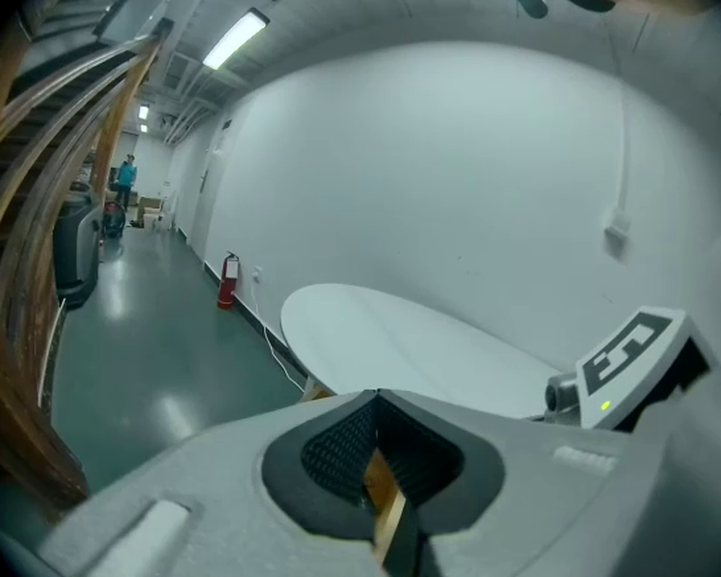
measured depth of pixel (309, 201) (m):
1.104
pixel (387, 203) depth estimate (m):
0.846
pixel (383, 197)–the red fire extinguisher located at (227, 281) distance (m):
1.407
